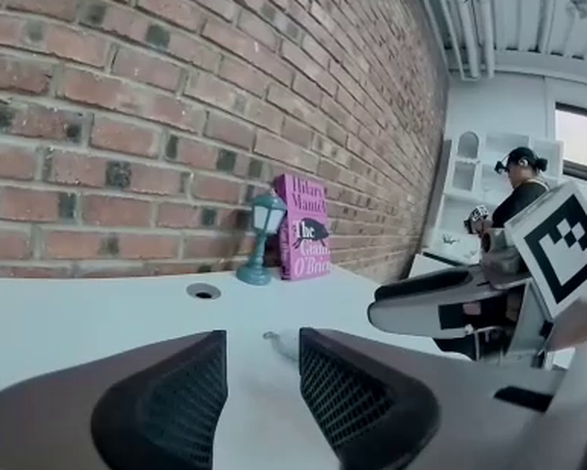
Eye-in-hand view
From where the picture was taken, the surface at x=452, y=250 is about 202.6 cm away.
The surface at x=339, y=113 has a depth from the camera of 65.2 cm.
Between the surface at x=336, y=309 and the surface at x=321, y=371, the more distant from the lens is the surface at x=336, y=309.
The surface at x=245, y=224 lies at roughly 50.3 cm from the camera.
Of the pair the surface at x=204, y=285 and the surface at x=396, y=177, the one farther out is the surface at x=396, y=177.
